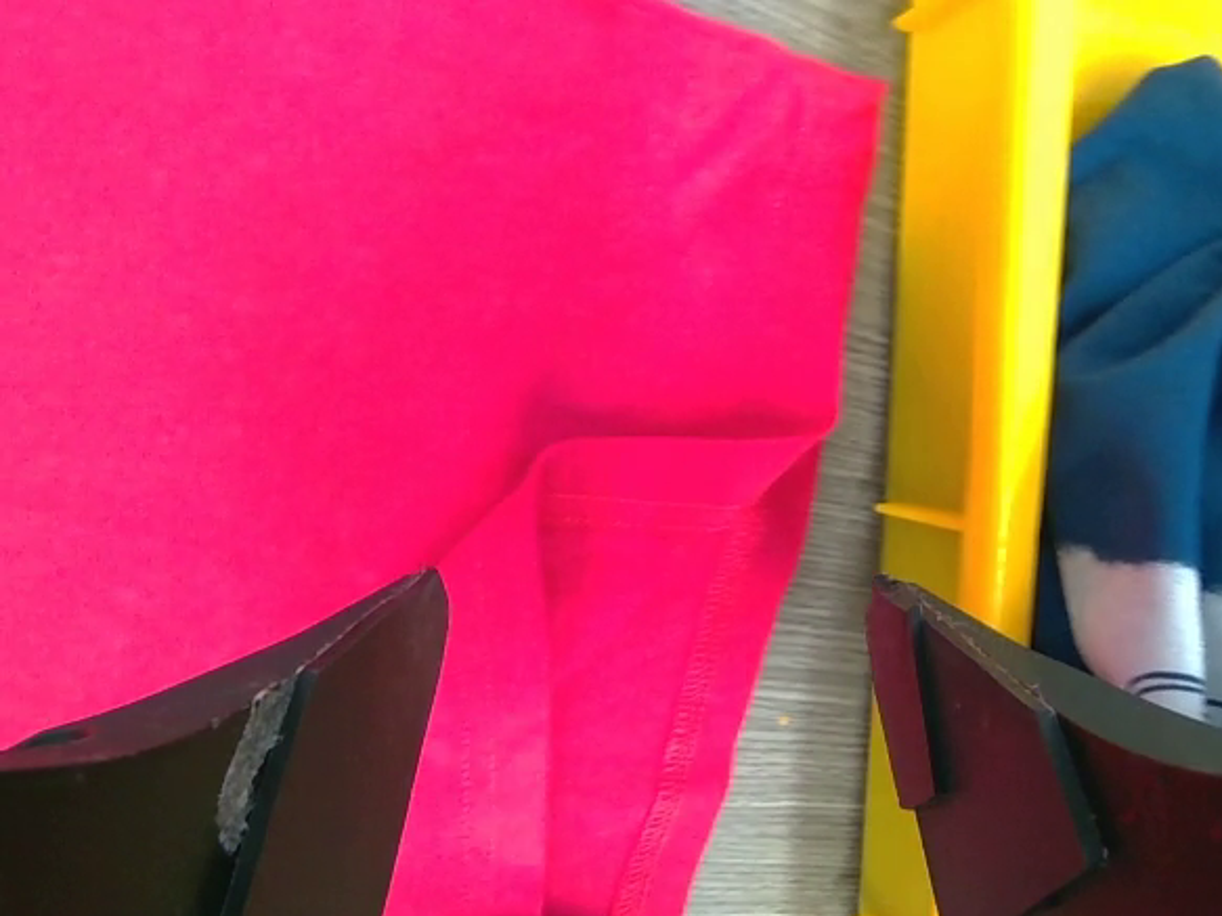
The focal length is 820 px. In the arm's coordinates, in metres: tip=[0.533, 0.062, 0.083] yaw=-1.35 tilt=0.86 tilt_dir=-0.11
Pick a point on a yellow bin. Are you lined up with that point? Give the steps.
Yellow bin: at (1009, 74)
Going straight down, the gripper lands at: (578, 557)
Error right in the picture ≈ 0.078 m
Error up in the picture ≈ 0.106 m
Picture right, in the arm's axes = (cos(yaw), sin(yaw)) = (cos(-1.35), sin(-1.35)) = (0.219, -0.976)
Picture up, in the arm's axes = (-sin(yaw), cos(yaw)) = (0.976, 0.219)
Move = error right × picture right + error up × picture up = 0.078 × (0.219, -0.976) + 0.106 × (0.976, 0.219) = (0.121, -0.053) m
New position = tip + move = (0.533, 0.062) + (0.121, -0.053) = (0.654, 0.009) m
Distance to move = √(0.121² + (-0.053)²) = 0.132 m
Lined up (within 0.02 m)? 0.132 ≥ 0.02, so no
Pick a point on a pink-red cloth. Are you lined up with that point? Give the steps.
Pink-red cloth: at (384, 288)
Going straight down, the gripper lands at: (578, 557)
Error right in the picture ≈ -0.044 m
Error up in the picture ≈ 0.062 m
Picture right, in the arm's axes = (cos(yaw), sin(yaw)) = (cos(-1.35), sin(-1.35)) = (0.219, -0.976)
Picture up, in the arm's axes = (-sin(yaw), cos(yaw)) = (0.976, 0.219)
Move = error right × picture right + error up × picture up = -0.044 × (0.219, -0.976) + 0.062 × (0.976, 0.219) = (0.051, 0.057) m
New position = tip + move = (0.533, 0.062) + (0.051, 0.057) = (0.584, 0.119) m
Distance to move = √(0.051² + 0.057²) = 0.076 m
Lined up (within 0.02 m)? 0.076 ≥ 0.02, so no
